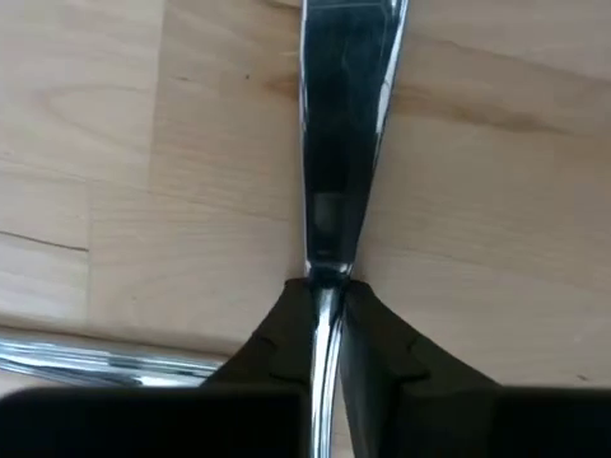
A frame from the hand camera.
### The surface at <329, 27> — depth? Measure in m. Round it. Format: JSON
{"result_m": 0.08}

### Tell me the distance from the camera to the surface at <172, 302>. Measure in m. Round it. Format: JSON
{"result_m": 0.10}

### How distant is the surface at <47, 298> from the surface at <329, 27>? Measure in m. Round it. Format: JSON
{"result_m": 0.09}

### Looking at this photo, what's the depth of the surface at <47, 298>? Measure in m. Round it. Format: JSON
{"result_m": 0.10}

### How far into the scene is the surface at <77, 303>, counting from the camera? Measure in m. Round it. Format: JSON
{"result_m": 0.10}

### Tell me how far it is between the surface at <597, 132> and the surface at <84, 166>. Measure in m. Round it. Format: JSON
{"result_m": 0.11}

